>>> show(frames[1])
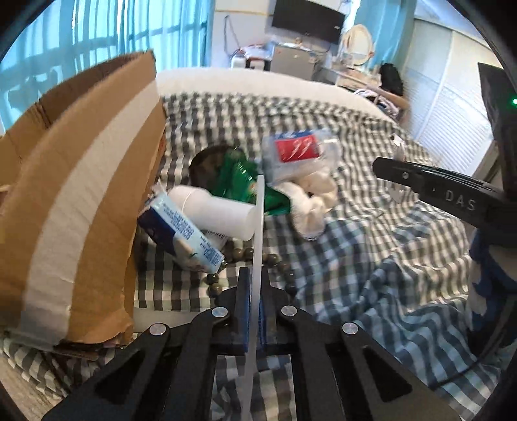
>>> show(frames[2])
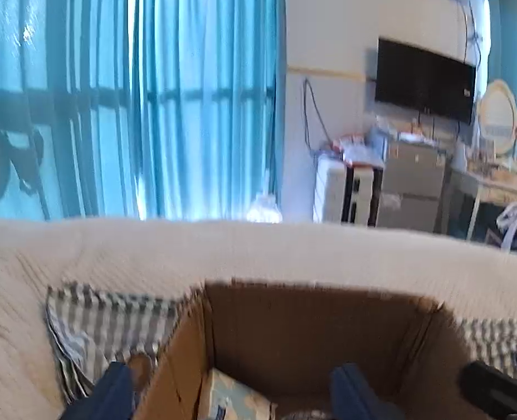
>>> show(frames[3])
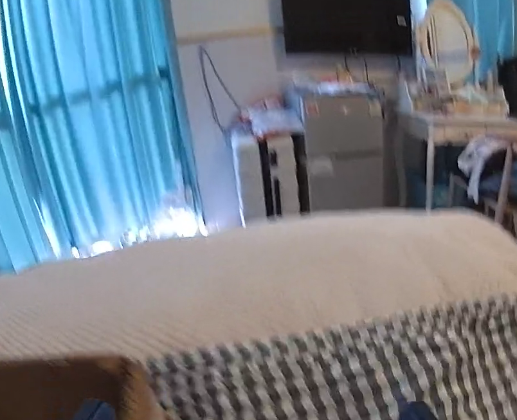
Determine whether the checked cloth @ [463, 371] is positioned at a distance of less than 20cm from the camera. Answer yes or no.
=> No.
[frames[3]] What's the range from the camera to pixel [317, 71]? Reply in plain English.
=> Close to 201.0cm.
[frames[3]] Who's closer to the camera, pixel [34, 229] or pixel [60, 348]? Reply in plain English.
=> Pixel [60, 348], I think.
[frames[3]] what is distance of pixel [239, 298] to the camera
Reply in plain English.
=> Estimated at 44.2cm.
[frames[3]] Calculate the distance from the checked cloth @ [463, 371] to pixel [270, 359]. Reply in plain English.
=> Close to 19.4cm.
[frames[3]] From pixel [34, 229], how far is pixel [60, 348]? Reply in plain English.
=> roughly 184.3cm
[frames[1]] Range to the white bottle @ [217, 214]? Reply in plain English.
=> I'd estimate 18.5cm.
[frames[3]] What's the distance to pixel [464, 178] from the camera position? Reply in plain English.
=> I'd say 164.1cm.
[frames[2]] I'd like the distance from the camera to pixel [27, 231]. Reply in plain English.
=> I'd estimate 52.1cm.
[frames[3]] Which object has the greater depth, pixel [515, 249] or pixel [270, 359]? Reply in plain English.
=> The more distant is pixel [515, 249].
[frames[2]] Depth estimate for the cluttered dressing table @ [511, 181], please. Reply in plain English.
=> It's 173.6cm away.
